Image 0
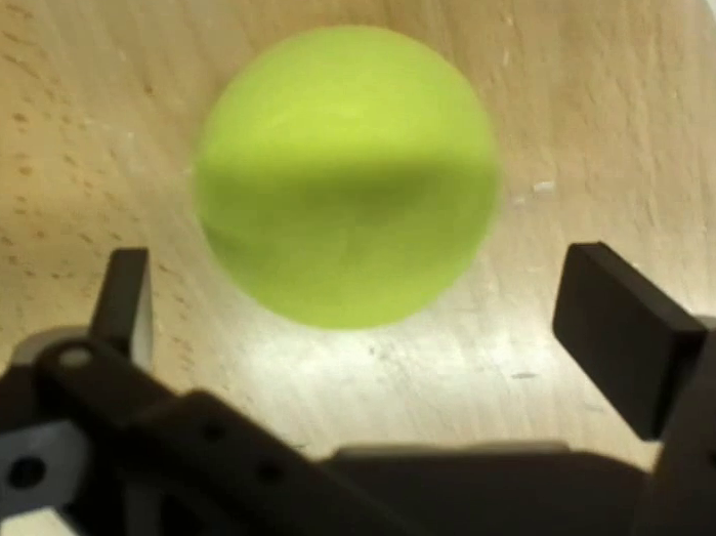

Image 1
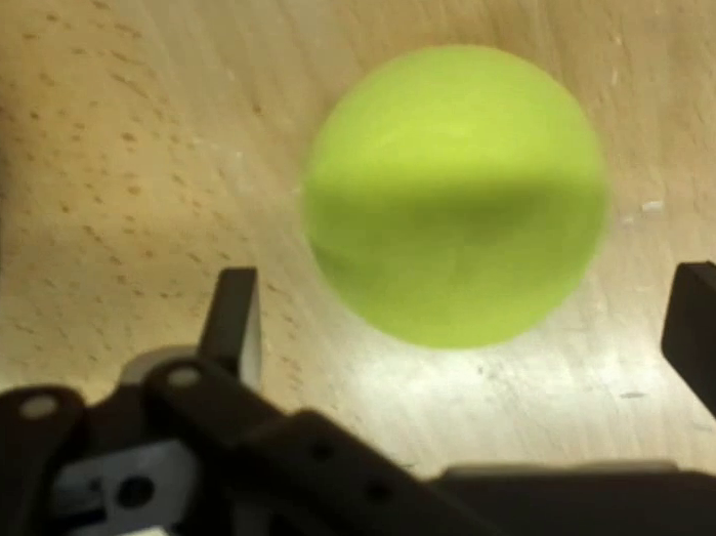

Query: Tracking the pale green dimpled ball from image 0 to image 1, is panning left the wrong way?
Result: yes
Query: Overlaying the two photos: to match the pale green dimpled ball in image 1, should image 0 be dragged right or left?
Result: right
